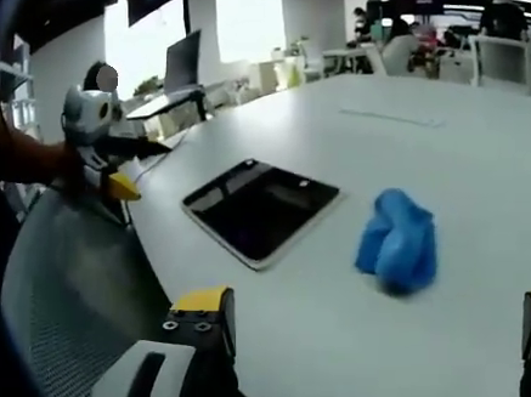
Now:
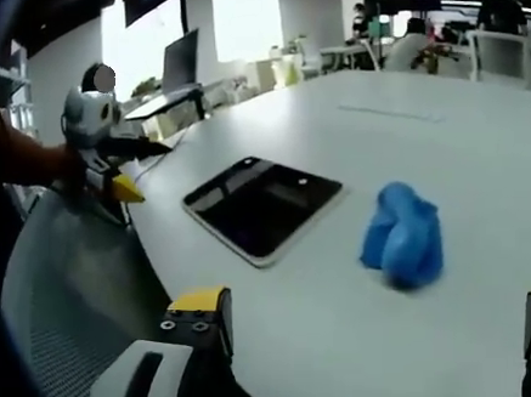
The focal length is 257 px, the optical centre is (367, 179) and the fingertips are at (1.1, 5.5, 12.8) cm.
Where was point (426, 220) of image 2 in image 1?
[421, 227]
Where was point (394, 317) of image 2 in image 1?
[390, 321]
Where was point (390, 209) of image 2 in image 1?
[386, 215]
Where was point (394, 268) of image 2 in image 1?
[389, 273]
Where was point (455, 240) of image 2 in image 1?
[451, 245]
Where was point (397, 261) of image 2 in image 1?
[393, 266]
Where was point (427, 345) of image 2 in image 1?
[421, 349]
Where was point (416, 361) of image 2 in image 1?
[410, 364]
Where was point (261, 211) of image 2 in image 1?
[262, 212]
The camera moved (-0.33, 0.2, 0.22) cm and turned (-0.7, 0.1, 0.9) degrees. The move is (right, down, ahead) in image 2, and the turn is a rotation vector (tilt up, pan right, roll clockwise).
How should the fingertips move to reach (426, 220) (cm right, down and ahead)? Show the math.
In image 1: (421, 227)
Lens distortion: small
Without the rotation = (421, 227) rotated by (0.7, -0.1, -0.9) degrees = (421, 223)
Disparity in x = 421 - 426 = -5 px, too small to triangulate
Depth ≈ 24.5 cm
Right of the camera = (x - centre x) * depth / focal length = (426 - 367) * 24.5 / 257 = 5.6 cm
Down from the camera = (y - centre y) * depth / focal length = (220 - 179) * 24.5 / 257 = 3.9 cm
From the fingertips = (right, down, depth) - fingertips = (5.6, 3.9, 24.5) - (1.1, 5.5, 12.8) = (4.5, -1.6, 11.7) cm
Is that point where the fingertips would close? no
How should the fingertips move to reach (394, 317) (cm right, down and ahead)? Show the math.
In image 1: (390, 321)
Lens distortion: too large to triangulate
Depth ≈ 18.8 cm
Right of the camera ≈ 2.1 cm
Down from the camera ≈ 11.3 cm
From the fingertips = (right, down, depth) - fingertips = (2.1, 11.3, 18.8) - (1.1, 5.5, 12.8) = (1.0, 5.8, 6.0) cm
Is that point where the fingertips would close? no
